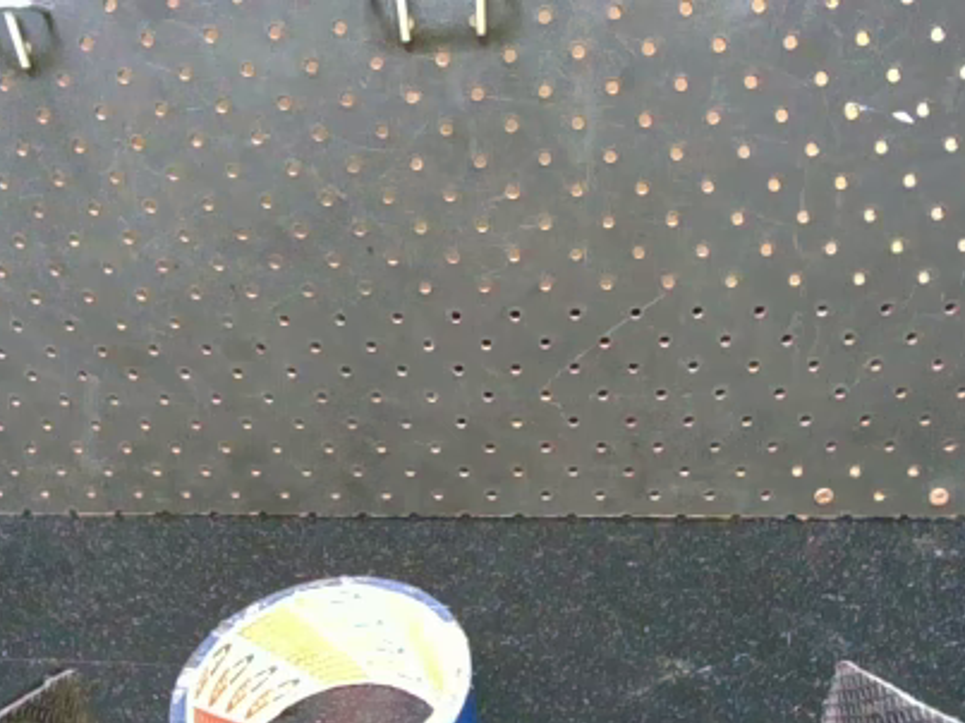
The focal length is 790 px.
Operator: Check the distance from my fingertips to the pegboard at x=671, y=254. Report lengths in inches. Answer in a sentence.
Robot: The pegboard is 10.1 in away.
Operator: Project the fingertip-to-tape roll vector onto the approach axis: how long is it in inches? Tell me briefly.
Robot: 5.8 in more.
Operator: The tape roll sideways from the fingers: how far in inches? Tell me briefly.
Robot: Probably 1.6 in to the left.
